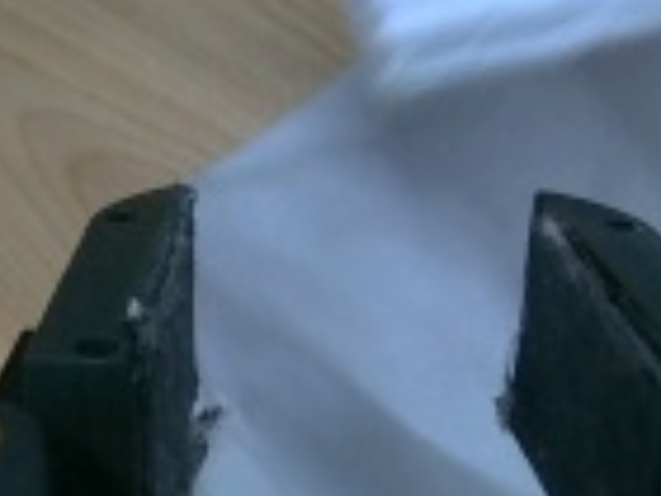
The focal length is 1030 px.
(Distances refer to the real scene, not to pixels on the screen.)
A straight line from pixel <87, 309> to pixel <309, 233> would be 0.07 meters long.
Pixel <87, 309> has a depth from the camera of 0.08 meters.
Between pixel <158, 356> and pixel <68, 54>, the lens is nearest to pixel <158, 356>.
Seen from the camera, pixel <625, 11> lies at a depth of 0.09 meters.
